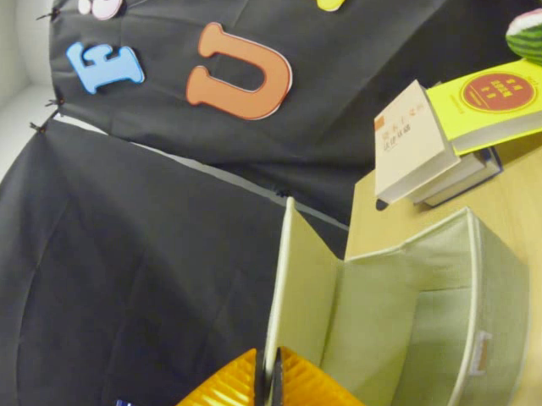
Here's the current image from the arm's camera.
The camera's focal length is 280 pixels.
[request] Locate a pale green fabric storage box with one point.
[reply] (x=460, y=307)
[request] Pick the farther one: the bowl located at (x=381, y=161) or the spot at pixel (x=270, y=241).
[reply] I can't see the bowl here.
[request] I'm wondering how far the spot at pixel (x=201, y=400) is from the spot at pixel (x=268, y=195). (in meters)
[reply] The spot at pixel (x=268, y=195) and the spot at pixel (x=201, y=400) are 1.047 meters apart.
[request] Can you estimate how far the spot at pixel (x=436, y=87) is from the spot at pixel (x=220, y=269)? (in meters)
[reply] From the spot at pixel (x=220, y=269) to the spot at pixel (x=436, y=87) it is 0.884 meters.
